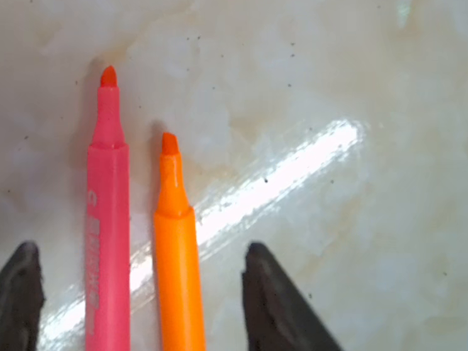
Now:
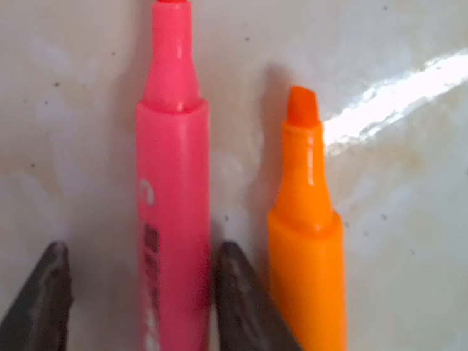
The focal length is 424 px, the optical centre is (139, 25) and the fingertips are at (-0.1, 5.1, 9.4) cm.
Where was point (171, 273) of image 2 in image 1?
[107, 248]
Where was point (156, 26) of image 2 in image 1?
[100, 100]
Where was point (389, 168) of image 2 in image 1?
[222, 179]
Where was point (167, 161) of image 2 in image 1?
[105, 178]
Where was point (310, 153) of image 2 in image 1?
[174, 169]
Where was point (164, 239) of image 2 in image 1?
[103, 226]
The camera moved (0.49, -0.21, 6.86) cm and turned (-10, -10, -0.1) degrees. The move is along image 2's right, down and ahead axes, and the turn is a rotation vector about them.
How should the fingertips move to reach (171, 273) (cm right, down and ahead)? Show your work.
In image 1: (107, 248)
Lens distortion: small
Without the rotation = (107, 248) rotated by (10, 10, 0.1) degrees = (181, 161)
Shift in y = 161 - 273 = -112 px
Pixels from centre = 161 - 25 = 136 px
Depth = (focal length · move down - pixels from centre · move ahead) / shift = (424 · (-0.21) - 136 · 6.86) / (-112) = (-89.04 - 932.96) / (-112) = -1022 / (-112) = 9.1 cm
Right of the camera ≈ 0.7 cm
Down from the camera ≈ 5.0 cm
Offset = (right, down, depth) - fingertips = (0.7, 5.0, 9.1) - (-0.1, 5.1, 9.4) = (0.8, -0.1, -0.3) cm
Is that point where the fingertips would close? yes
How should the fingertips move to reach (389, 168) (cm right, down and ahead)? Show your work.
In image 1: (222, 179)
Lens distortion: small
Without the rotation = (222, 179) rotated by (10, 10, 0.1) degrees = (296, 105)
Shift in x = 296 - 389 = -93 px
Pixels from centre = 296 - 139 = 157 px
Depth = (focal length · move right - pixels from centre · move ahead) / shift = (424 · 0.49 - 157 · 6.86) / (-93) = (207.76 - 1077.02) / (-93) = -869.26 / (-93) = 9.3 cm
Right of the camera ≈ 5.6 cm
Down from the camera ≈ 3.0 cm
Offset = (right, down, depth) - fingertips = (5.6, 3.0, 9.3) - (-0.1, 5.1, 9.4) = (5.7, -2.1, -0.1) cm
Is that point where the fingertips would close? no
